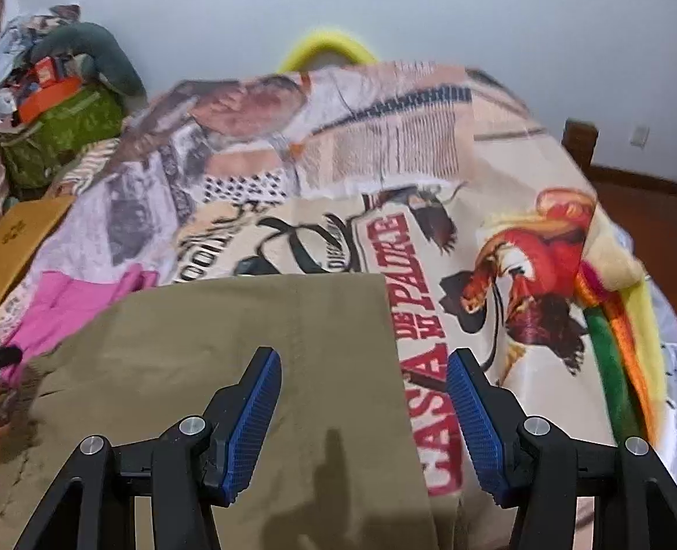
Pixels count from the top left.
### how far the point at (438,83) from the pants at (227,320)
(Unit: inches)
14.6

### How far from the camera would you say the point at (461,443) is? (Unit: inches)
7.4

### the bedspread at (517,163) further from lens than the pants at (227,320)
True or false?
true

### Is the point at (499,234) less than 20 in from the camera? True or false?
true

### Is the point at (293,447) more remote from the camera than the point at (247,31)? True or false?
false

